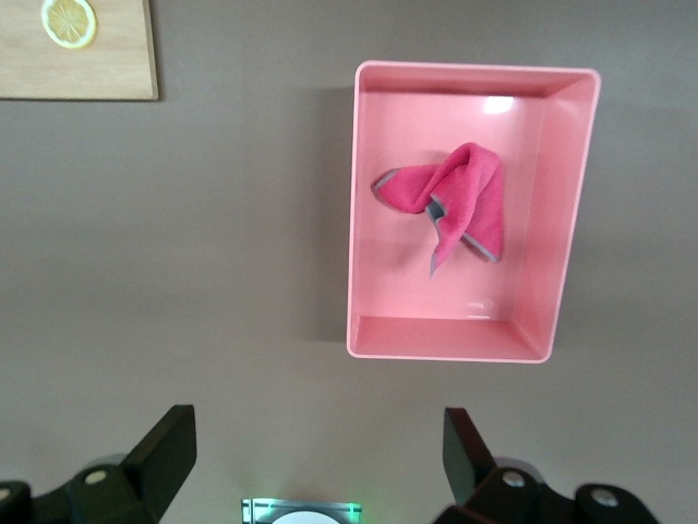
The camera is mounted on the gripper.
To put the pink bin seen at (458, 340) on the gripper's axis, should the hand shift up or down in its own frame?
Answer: down
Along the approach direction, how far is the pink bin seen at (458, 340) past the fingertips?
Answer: roughly 36.3 cm
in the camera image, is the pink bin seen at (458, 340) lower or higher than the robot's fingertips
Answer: higher
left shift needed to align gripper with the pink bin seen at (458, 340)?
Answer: no
